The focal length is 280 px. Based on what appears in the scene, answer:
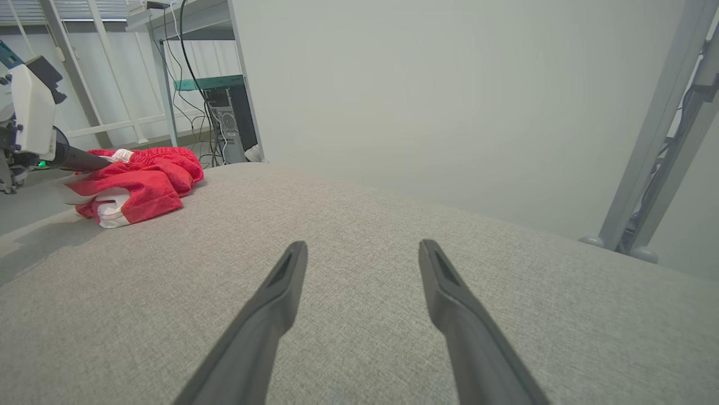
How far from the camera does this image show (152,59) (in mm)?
1863

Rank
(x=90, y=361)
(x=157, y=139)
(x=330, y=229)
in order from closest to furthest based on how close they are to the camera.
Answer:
(x=90, y=361)
(x=330, y=229)
(x=157, y=139)

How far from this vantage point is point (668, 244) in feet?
1.372

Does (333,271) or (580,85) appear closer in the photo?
(333,271)

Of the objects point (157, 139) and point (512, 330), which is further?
point (157, 139)

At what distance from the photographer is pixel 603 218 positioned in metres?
0.459

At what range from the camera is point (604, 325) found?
6.16 inches

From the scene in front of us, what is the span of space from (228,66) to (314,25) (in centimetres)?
187.8

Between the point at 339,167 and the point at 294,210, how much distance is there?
0.490m

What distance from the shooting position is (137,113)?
73.87 inches

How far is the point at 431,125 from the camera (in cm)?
58.2

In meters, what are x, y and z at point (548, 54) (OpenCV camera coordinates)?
(0.299, -0.230, 0.423)

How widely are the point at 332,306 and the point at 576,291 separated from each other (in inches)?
6.55

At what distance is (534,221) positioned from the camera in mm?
528

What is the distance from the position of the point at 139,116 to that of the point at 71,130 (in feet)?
1.279

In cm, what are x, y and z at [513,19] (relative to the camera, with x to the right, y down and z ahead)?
(25.0, -29.2, 43.3)

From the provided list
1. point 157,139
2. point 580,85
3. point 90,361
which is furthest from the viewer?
point 157,139

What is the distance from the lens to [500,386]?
0.183 ft

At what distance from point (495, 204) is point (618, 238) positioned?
0.203m

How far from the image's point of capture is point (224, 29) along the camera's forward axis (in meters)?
1.035

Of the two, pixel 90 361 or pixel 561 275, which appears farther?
pixel 561 275

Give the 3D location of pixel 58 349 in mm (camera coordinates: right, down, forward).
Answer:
(-185, 91, 160)

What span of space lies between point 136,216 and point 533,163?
0.597 metres
